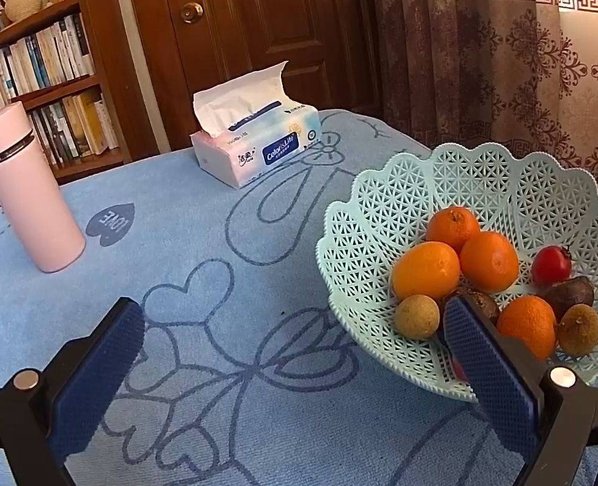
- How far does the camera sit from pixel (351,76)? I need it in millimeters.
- 1200 mm
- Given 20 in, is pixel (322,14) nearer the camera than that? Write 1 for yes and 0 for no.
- 0
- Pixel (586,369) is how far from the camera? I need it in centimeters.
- 13.5 cm
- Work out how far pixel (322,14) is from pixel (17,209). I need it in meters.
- 1.127 m
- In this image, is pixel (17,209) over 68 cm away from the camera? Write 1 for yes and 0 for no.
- 0
